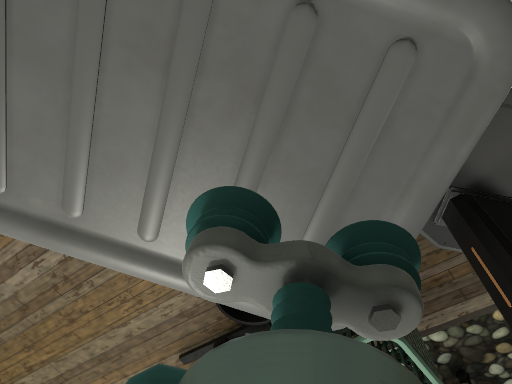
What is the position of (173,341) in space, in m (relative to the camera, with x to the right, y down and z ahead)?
(-0.422, 0.765, 1.972)

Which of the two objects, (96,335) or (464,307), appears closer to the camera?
(464,307)

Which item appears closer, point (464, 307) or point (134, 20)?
point (134, 20)

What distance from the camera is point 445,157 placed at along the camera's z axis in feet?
0.851

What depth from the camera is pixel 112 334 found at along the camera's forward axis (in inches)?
78.64

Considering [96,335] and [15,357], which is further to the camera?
[15,357]

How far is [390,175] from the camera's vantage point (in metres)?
0.274

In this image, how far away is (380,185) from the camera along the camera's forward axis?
0.278 meters

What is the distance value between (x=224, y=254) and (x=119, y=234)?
243mm

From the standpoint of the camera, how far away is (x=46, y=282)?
1.879 metres

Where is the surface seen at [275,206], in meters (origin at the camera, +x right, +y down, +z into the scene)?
(0.015, 0.011, 0.295)

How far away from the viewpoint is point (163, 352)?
2.018m

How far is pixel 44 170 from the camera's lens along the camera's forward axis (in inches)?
11.93

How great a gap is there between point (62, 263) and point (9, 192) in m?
1.688

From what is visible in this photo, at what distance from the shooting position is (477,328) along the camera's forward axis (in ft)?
5.644

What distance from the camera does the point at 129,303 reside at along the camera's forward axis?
74.13 inches

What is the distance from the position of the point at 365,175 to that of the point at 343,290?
182 millimetres

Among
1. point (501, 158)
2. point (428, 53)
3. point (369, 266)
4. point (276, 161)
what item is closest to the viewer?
point (369, 266)

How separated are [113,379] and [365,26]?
2.413 m

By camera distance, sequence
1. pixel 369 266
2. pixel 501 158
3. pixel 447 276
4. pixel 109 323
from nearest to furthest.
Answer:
pixel 369 266 < pixel 501 158 < pixel 447 276 < pixel 109 323

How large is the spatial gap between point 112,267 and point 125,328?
1830 mm

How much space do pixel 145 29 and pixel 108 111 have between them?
0.064 meters

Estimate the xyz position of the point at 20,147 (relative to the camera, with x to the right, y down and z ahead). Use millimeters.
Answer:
(-181, -34, 296)
